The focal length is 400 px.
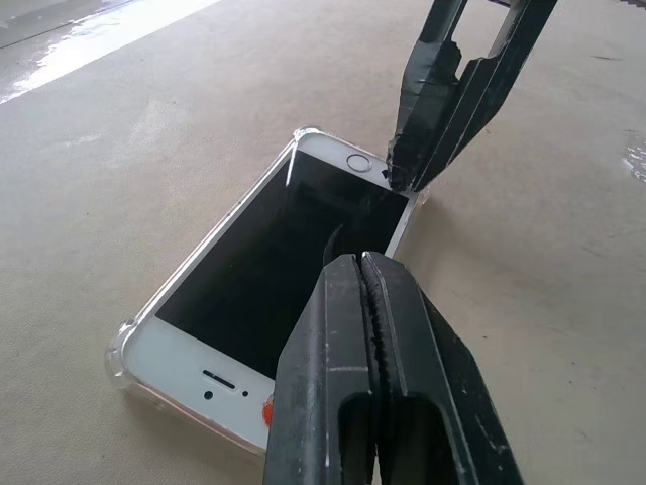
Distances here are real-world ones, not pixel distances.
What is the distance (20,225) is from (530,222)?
0.650 feet

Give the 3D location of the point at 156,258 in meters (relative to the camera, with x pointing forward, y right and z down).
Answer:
(0.134, -0.056, 0.005)

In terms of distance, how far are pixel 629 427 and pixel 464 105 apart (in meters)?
0.115

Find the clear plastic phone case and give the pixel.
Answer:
(119,356)

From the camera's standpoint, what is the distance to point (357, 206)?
0.496 ft

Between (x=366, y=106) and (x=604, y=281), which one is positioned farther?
(x=366, y=106)

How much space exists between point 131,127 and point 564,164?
21.2cm

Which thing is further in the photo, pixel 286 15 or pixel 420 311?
pixel 286 15

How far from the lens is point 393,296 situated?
71 mm

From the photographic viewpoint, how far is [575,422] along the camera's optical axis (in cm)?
12.1

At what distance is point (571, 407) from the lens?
12.4 cm

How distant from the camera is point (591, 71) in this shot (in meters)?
0.278

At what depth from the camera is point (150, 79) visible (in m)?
0.197

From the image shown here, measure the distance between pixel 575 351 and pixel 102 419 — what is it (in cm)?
14.9

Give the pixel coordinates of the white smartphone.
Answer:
(274, 304)

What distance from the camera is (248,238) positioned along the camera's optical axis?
0.139 m

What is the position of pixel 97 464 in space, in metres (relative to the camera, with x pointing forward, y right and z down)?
(0.096, -0.055, 0.054)

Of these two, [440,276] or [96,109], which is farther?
[96,109]

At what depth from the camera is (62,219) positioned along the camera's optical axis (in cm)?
13.8
